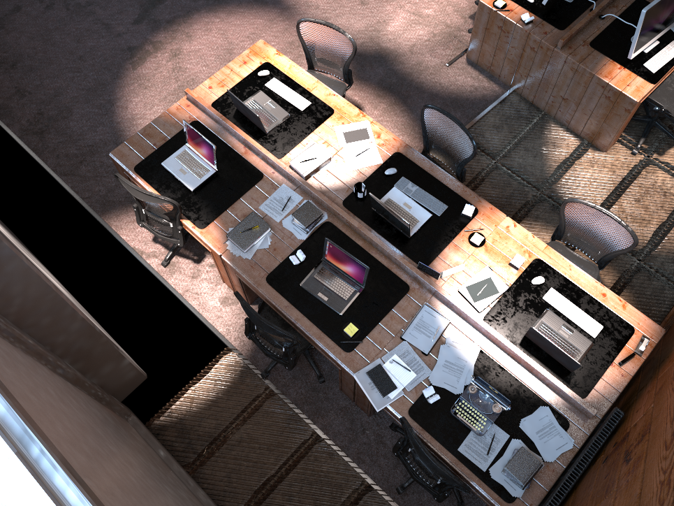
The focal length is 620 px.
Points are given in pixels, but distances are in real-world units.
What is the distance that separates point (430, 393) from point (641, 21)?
3.51 meters

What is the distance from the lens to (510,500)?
3.85 metres

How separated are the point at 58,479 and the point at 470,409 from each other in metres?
2.96

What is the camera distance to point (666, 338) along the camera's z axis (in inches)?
189

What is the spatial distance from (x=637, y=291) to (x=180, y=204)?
12.7ft

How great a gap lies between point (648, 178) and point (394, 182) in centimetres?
262

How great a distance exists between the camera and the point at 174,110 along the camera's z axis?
5.27 m

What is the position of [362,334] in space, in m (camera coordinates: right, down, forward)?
(0.18, 0.57, 4.35)

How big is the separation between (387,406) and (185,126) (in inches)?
104

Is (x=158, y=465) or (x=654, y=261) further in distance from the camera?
(x=654, y=261)

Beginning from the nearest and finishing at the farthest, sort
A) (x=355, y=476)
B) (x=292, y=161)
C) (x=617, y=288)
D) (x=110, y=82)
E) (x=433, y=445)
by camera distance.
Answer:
1. (x=433, y=445)
2. (x=355, y=476)
3. (x=292, y=161)
4. (x=617, y=288)
5. (x=110, y=82)

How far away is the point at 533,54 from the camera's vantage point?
18.9 feet

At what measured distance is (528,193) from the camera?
573 cm

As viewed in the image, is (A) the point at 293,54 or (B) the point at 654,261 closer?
(B) the point at 654,261

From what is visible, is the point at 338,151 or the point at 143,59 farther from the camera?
the point at 143,59

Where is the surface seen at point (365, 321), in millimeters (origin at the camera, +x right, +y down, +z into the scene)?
(203, 487, 4390)

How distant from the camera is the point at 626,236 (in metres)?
4.42

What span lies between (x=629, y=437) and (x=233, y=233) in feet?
9.73

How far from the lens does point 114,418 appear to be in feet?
13.7

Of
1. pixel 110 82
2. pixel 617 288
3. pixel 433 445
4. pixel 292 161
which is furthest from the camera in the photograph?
pixel 110 82

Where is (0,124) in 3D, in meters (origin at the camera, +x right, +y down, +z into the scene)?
(-3.35, -1.28, 6.16)

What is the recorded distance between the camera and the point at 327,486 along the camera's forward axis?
15.1 feet

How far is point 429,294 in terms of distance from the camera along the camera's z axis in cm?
449
